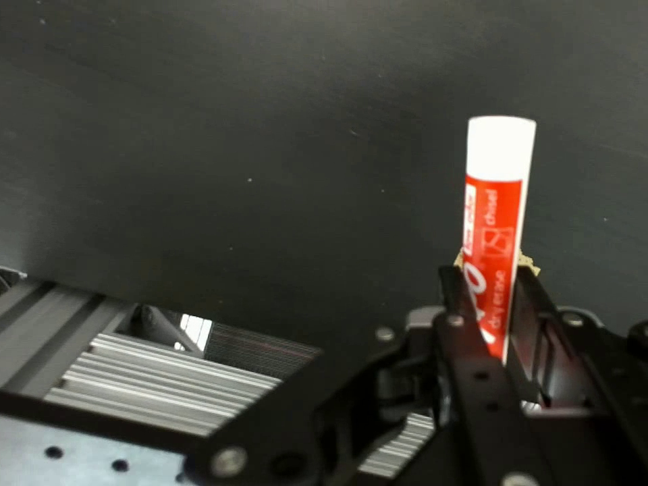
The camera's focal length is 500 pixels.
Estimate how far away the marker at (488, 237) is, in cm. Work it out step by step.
Real span: about 1.7 cm
Edges: (463, 234), (520, 241)
Span in pixels = sqrt((520 - 463)^2 + (241 - 234)^2) = 57 px
Depth = focal length * real span / span in pixels = 500 * 1.7 / 57 = 14.9 cm
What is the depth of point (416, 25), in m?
0.23
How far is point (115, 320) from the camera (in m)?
0.25
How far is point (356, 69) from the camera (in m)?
0.23
